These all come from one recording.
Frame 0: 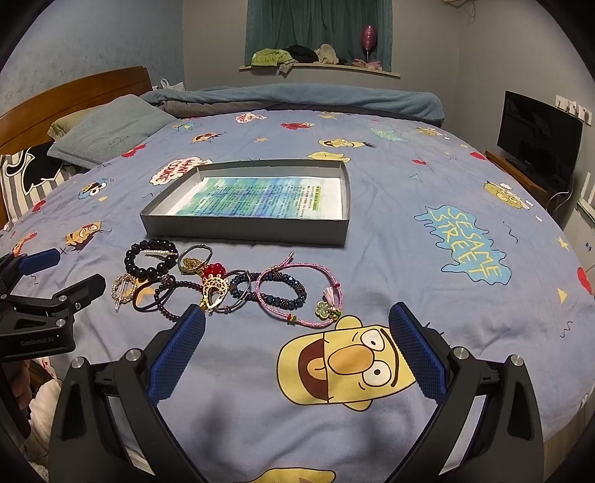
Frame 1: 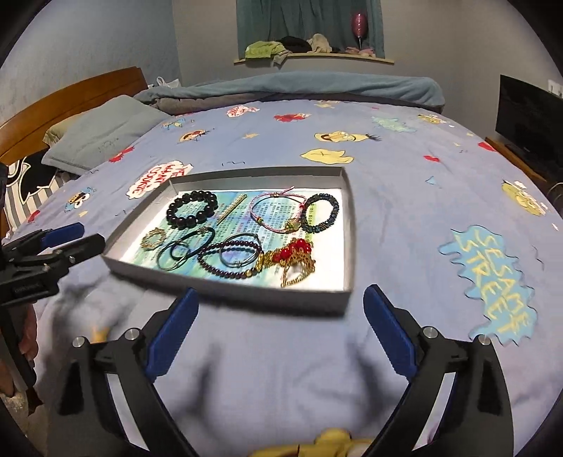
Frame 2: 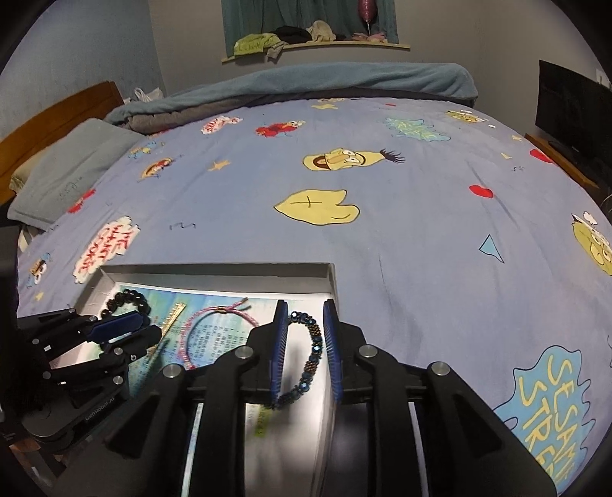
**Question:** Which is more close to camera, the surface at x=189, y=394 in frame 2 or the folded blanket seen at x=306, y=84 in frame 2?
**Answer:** The surface at x=189, y=394 in frame 2.

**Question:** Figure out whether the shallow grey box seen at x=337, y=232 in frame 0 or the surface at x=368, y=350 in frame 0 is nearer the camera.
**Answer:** The surface at x=368, y=350 in frame 0.

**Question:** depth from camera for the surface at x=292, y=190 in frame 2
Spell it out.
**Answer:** Thirty centimetres.

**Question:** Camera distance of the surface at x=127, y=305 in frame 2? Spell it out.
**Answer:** Twenty-one centimetres.

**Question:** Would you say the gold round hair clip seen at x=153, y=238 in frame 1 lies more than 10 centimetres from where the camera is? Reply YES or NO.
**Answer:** YES.

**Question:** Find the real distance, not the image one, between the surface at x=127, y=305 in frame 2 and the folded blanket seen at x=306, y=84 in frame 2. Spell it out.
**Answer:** Ninety-five centimetres.

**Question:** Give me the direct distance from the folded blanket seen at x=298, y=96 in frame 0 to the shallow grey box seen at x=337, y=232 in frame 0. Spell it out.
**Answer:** One hundred eleven centimetres.

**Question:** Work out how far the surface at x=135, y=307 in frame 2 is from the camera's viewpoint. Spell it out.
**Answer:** Twenty centimetres.

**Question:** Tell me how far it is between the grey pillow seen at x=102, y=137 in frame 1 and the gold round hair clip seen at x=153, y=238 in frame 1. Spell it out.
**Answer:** Eighty-four centimetres.

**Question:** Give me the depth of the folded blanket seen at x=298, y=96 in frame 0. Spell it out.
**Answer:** One hundred five centimetres.

